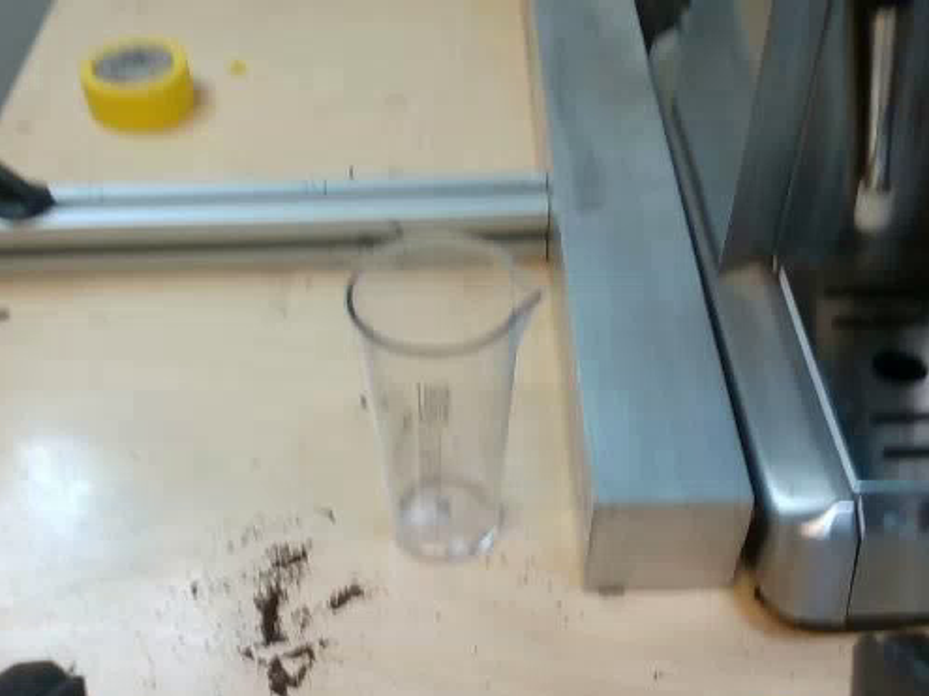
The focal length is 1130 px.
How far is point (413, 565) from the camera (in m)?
0.406
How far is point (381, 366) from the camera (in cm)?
33.8
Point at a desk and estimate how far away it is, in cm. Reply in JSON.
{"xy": [115, 488], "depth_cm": 43.3}
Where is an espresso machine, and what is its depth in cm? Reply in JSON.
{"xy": [809, 507], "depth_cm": 35.4}
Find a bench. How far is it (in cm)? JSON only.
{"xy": [59, 488], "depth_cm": 43.4}
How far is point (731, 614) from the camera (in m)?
0.390
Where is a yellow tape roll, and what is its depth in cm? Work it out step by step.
Position in the image: (136, 85)
Edge pixels: (81, 86), (194, 86)
Span in pixels = 194 - 81 = 113 px
True span ≈ 5.6 cm
Depth = focal length · true span / span in pixels = 1130 · 5.6 / 113 = 56.0 cm
